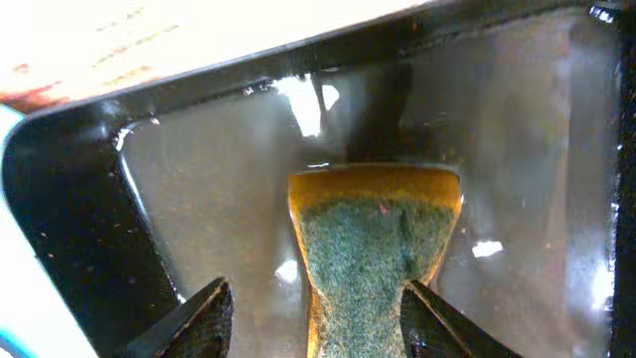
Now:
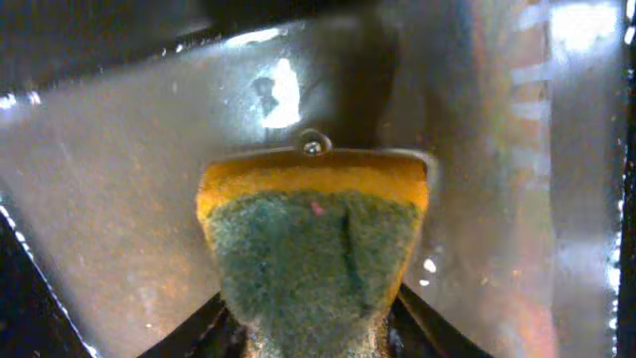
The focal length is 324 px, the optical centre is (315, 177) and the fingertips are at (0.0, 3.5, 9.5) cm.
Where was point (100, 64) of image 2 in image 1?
[200, 100]
